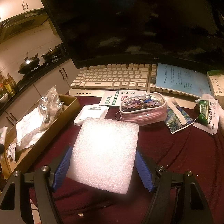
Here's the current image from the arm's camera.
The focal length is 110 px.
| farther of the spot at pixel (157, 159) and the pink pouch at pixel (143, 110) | the pink pouch at pixel (143, 110) |
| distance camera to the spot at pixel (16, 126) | 259 millimeters |
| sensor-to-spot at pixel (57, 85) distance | 1065 millimeters |
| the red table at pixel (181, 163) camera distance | 134 millimeters |
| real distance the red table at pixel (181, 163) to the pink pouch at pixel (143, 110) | 119 millimeters |
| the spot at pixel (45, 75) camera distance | 896 millimeters |
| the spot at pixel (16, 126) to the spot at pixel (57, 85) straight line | 924 millimeters |
